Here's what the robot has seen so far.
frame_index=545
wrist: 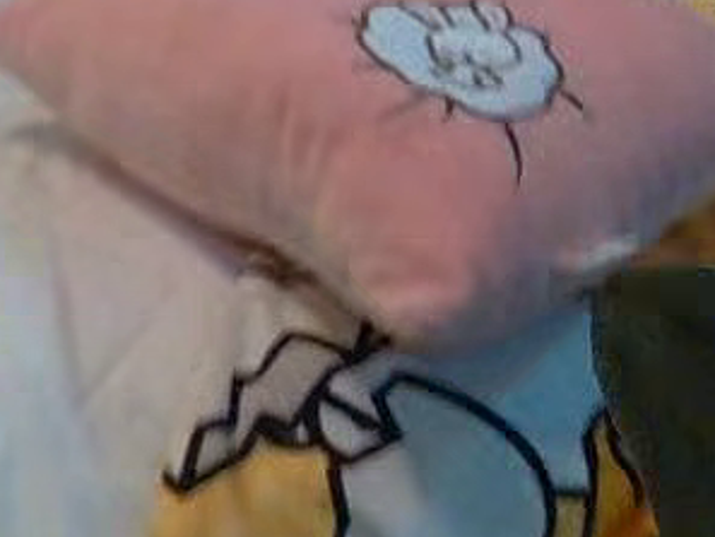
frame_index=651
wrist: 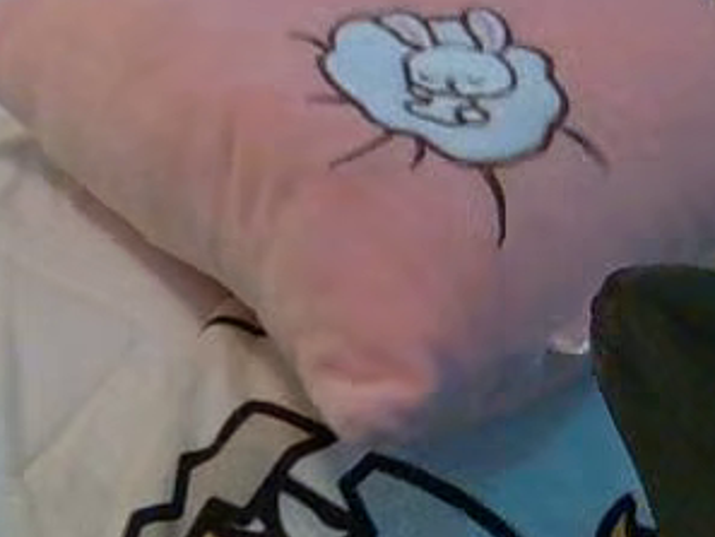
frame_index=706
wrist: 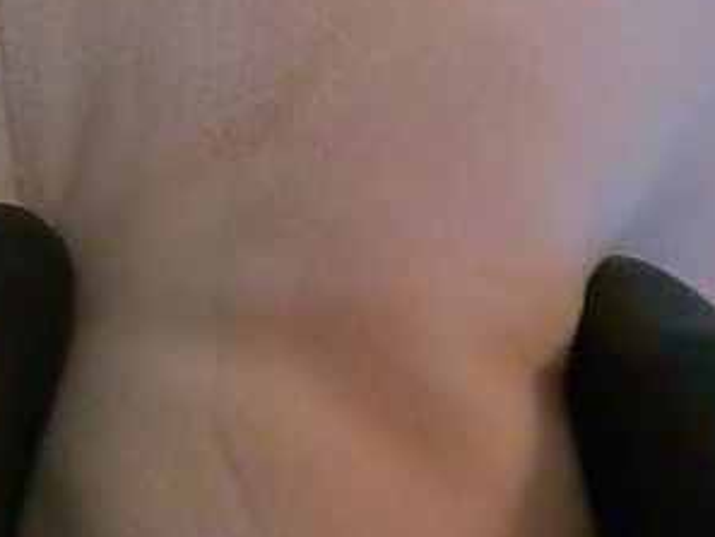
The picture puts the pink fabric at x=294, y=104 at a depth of 84 millimeters.
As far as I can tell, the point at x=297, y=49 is 84 millimeters from the camera.
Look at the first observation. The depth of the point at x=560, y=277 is 360 millimeters.
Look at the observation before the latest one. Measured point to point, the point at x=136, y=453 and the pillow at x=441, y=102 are 168 millimeters apart.
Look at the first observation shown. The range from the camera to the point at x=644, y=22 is 416 millimeters.
